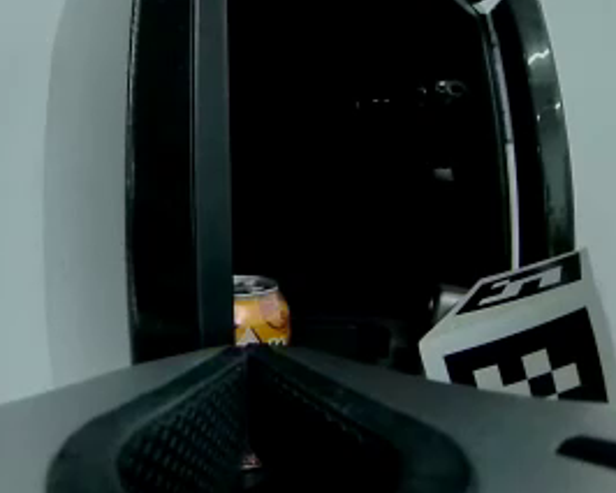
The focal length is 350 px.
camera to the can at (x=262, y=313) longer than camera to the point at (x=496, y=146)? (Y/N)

N

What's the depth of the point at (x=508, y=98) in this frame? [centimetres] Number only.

33.7

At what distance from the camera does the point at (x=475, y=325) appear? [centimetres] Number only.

14.5

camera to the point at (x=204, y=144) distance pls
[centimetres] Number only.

10.7

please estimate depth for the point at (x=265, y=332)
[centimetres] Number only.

21.3

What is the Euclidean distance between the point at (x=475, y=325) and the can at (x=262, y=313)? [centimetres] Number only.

11.9

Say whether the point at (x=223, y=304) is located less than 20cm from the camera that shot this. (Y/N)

Y

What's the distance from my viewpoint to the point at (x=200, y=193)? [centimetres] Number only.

10.8

